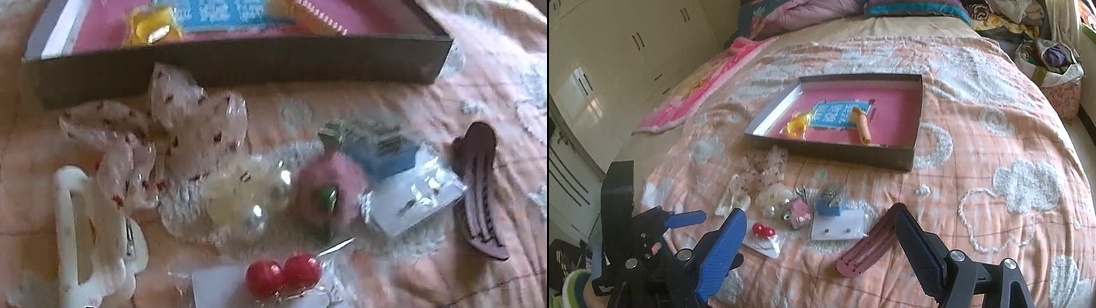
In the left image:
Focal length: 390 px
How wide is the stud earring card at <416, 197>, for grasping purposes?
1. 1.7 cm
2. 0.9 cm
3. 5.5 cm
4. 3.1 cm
4. 3.1 cm
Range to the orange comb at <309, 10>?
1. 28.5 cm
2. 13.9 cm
1. 28.5 cm
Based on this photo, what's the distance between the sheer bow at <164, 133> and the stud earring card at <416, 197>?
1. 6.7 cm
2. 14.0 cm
2. 14.0 cm
